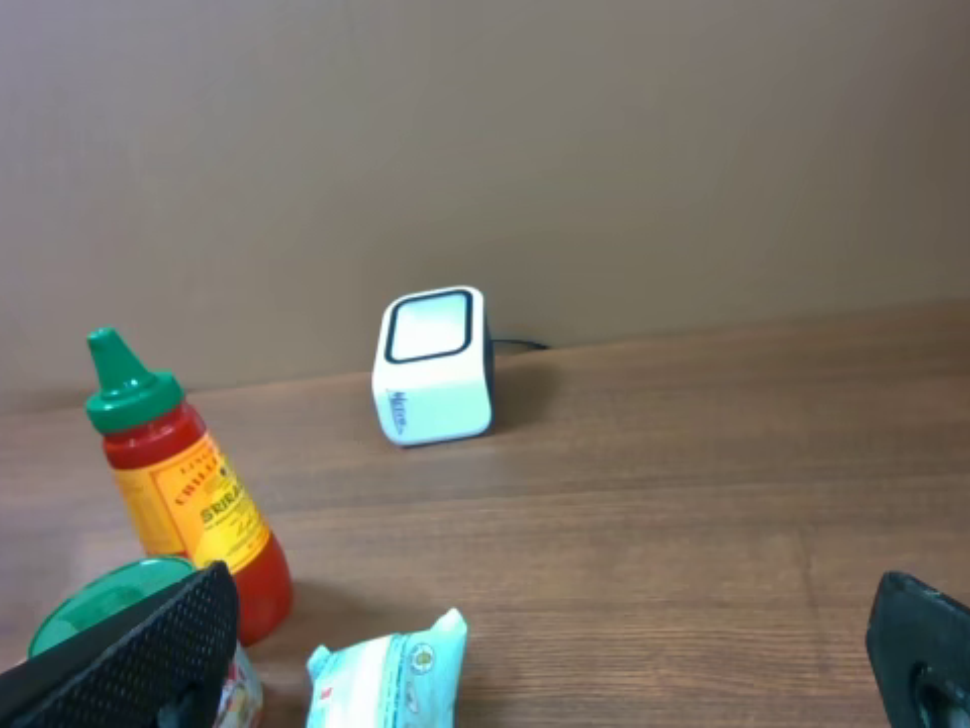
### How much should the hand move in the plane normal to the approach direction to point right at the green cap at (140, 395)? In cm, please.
19.3 to the left / 6.9 down

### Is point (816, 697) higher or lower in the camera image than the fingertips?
Lower.

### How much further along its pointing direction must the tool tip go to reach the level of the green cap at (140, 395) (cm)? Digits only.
19.5

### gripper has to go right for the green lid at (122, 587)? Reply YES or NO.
NO.

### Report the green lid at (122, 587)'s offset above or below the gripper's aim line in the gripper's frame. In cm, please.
13.5 down

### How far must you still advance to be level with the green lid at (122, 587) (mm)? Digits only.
142

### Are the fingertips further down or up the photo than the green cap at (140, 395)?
Down.

